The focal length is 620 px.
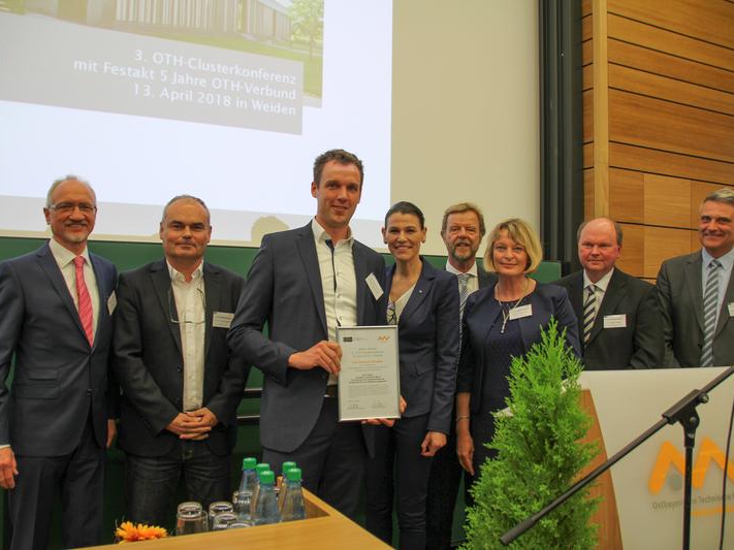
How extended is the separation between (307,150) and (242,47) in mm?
692

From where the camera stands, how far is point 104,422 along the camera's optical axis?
239 centimetres

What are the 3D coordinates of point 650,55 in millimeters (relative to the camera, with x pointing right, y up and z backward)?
(2242, 1738, -4910)

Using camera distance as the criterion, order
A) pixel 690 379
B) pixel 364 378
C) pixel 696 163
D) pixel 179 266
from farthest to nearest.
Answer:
pixel 696 163 > pixel 179 266 > pixel 364 378 > pixel 690 379

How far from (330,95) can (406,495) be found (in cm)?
250

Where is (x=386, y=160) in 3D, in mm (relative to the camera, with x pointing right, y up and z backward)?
(132, 774, -4170)

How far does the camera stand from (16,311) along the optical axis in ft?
7.20

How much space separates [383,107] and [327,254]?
85.8 inches

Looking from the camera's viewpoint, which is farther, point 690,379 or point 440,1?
point 440,1

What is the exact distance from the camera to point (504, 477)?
1.23m

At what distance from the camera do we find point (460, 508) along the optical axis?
139 inches

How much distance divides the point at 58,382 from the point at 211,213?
4.95 feet

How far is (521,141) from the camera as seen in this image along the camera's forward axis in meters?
4.81

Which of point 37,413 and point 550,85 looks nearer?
point 37,413

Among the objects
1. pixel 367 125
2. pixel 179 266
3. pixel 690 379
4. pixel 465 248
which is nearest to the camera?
pixel 690 379

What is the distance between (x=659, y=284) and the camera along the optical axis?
11.3ft

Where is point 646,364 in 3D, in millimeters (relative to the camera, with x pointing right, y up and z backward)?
(1301, -418, -2891)

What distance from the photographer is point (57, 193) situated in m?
2.34

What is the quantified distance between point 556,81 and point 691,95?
4.15 feet

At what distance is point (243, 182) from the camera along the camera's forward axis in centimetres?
360

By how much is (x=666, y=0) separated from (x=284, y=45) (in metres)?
3.30

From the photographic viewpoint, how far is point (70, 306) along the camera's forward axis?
2.29m

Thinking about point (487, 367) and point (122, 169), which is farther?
point (122, 169)
